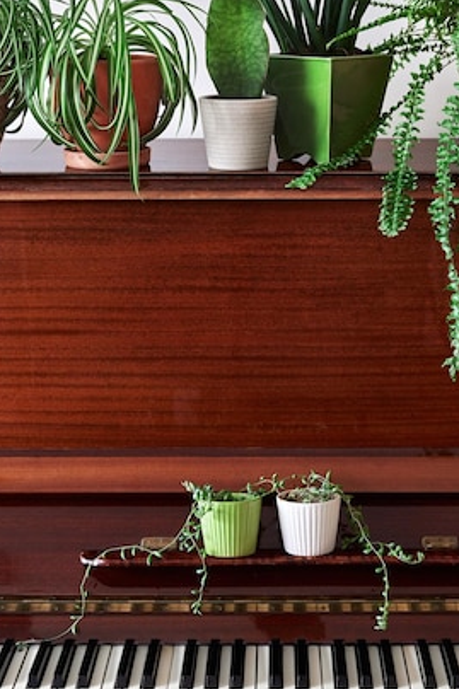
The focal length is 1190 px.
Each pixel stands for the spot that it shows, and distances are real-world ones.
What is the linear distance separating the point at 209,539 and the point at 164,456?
0.55ft

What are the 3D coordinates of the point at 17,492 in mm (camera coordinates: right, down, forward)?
(-365, 255, 2067)

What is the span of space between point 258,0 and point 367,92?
221 millimetres

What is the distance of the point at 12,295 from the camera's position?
1.99 m

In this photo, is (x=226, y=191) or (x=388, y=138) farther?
(x=388, y=138)

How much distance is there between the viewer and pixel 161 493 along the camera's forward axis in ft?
6.78

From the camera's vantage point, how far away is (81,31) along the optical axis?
6.26 feet

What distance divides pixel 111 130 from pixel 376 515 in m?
0.79

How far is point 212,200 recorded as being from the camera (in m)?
1.93

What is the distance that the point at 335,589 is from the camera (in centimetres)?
201

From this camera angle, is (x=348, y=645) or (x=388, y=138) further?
(x=388, y=138)

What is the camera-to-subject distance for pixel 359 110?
189cm

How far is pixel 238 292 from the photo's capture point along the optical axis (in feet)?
6.47

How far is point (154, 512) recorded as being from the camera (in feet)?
6.81

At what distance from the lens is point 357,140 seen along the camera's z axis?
191 cm

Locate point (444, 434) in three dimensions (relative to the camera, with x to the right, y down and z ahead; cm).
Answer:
(37, 15, 202)

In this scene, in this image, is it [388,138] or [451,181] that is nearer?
[451,181]

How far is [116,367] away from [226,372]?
18 centimetres

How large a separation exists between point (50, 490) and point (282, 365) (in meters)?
0.45

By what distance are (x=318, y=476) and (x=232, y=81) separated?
66 cm

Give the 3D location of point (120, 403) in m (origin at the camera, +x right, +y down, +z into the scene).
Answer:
(-0.19, 0.10, 2.03)
